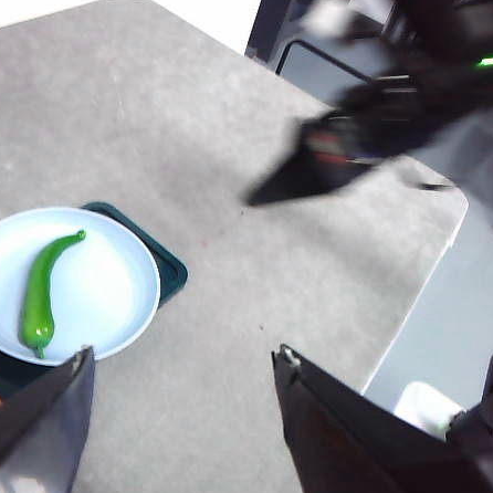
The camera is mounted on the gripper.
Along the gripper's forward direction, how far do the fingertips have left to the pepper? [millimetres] around 357mm
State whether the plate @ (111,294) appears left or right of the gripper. left
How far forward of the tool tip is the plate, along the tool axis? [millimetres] around 396mm
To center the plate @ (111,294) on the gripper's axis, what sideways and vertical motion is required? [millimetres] left 84mm / down 158mm
